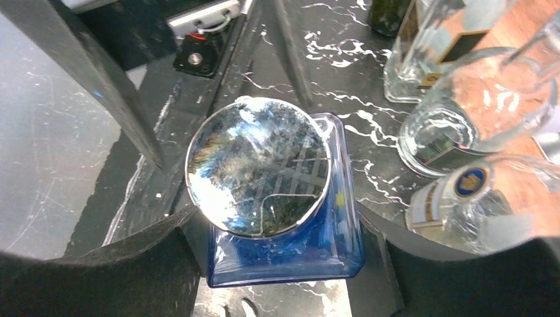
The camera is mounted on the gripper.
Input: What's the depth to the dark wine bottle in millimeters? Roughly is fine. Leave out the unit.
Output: 416
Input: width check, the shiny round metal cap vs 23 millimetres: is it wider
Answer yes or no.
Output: Yes.
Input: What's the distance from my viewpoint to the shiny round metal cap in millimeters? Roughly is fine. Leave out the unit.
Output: 97
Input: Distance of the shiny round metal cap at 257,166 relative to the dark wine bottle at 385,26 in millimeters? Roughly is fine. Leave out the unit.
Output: 409
